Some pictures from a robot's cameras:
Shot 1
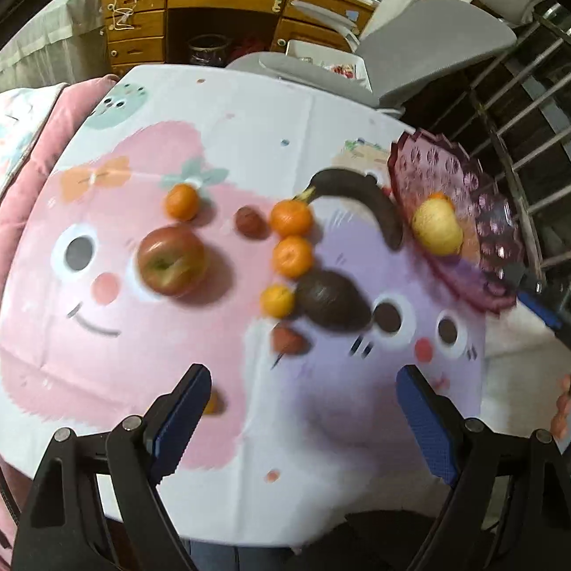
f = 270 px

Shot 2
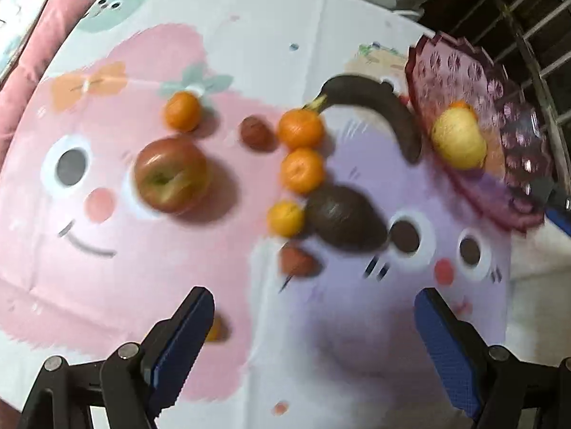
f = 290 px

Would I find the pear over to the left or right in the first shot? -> Right.
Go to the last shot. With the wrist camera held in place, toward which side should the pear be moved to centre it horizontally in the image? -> Left.
